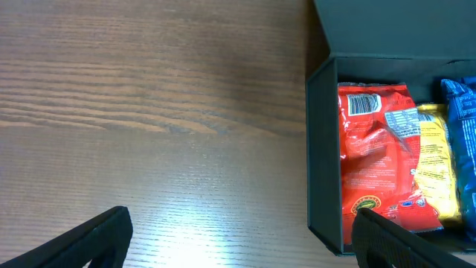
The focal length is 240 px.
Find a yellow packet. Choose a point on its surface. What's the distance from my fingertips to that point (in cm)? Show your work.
Where the fingertips would meet: pixel (237, 220), depth ≈ 9.5 cm
Yellow packet: pixel (435, 176), depth ≈ 25.1 cm
Forward = object depth - fingertip depth = 25.1 - 9.5 = 15.6 cm
Right of the fingertips ≈ 20.7 cm
Down from the fingertips ≈ 0.9 cm
Straight-line distance = sqrt(forward^2 + right^2 + down^2) = sqrt(15.6^2 + 20.7^2 + 0.9^2) = 25.9 cm
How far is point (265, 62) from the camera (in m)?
0.302
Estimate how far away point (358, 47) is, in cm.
23.0
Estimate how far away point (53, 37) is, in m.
0.295
